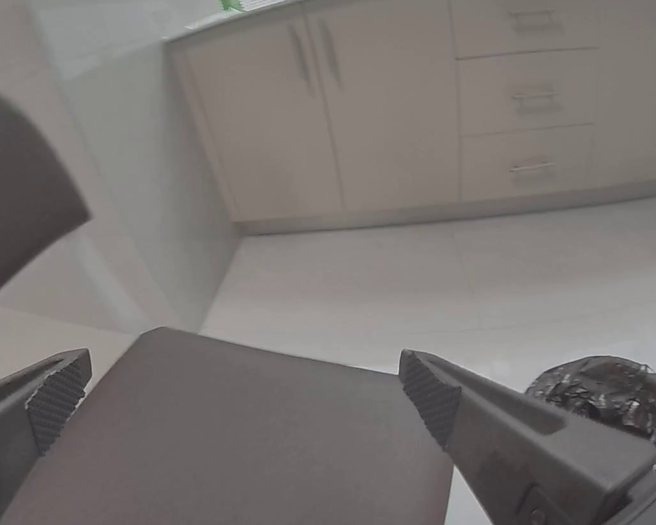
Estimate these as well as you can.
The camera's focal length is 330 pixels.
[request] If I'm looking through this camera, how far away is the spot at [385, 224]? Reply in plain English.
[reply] The spot at [385, 224] sits about 1.21 m away.
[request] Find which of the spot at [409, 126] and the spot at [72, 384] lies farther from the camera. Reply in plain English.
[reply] The spot at [409, 126] is further away.
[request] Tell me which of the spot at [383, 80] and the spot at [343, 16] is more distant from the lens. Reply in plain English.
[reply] The spot at [383, 80] is farther.
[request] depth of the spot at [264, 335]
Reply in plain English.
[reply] 0.93 m from the camera.
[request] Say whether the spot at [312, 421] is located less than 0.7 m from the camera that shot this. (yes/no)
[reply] yes
